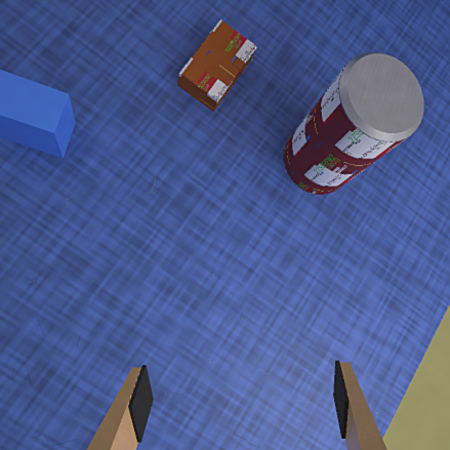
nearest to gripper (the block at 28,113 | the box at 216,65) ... the block
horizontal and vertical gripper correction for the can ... 6.8 cm to the right / 3.9 cm up
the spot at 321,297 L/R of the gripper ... right
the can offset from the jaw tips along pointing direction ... 20.7 cm
